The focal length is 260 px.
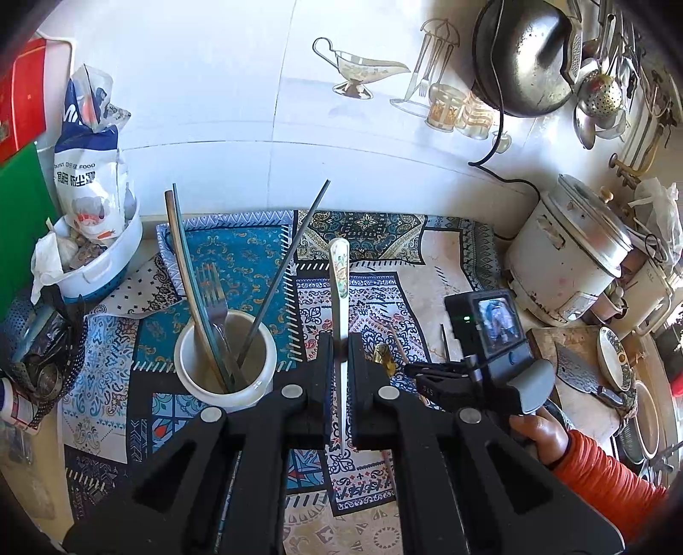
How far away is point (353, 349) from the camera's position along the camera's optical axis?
0.105m

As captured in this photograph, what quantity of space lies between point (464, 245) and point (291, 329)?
1.263 feet

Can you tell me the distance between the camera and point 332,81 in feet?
0.904

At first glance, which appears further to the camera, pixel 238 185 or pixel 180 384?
pixel 238 185

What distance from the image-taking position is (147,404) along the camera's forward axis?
215 mm

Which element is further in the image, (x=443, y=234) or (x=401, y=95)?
(x=443, y=234)

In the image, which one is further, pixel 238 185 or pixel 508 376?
pixel 238 185

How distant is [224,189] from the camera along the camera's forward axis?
36.6cm

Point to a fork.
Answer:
(214, 294)

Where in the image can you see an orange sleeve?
(605, 469)

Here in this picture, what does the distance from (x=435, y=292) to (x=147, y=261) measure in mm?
483

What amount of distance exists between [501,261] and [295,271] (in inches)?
17.43

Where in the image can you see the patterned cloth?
[239,260]

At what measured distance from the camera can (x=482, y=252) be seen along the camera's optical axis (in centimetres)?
49.0

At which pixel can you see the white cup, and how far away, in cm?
(266,360), 20.6 cm

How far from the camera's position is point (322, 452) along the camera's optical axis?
237mm

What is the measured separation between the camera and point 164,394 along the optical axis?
232 millimetres

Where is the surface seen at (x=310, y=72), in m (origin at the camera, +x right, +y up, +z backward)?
(-0.040, 0.259, -0.261)

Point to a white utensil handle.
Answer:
(339, 278)

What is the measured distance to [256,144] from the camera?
325 mm

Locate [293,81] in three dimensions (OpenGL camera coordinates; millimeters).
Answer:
(-62, 248, -267)

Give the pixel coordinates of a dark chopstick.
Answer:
(278, 275)

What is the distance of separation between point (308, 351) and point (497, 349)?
0.717 feet
